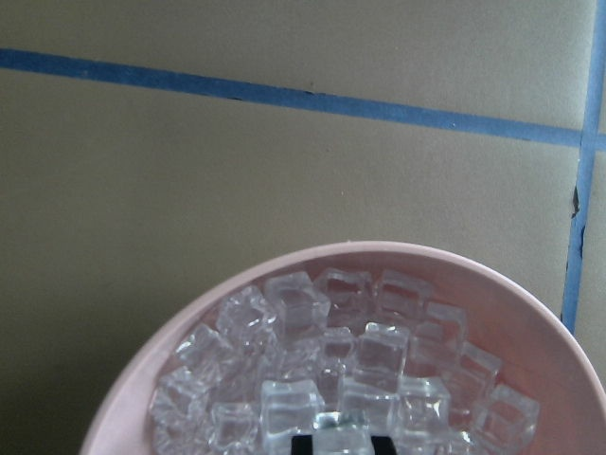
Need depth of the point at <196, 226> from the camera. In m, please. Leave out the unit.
0.24
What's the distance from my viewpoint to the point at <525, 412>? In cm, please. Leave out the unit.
20
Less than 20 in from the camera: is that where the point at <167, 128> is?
yes
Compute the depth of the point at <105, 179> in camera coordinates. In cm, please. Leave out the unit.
23
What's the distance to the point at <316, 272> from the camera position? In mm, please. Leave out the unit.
199
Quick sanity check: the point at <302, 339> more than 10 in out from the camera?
no
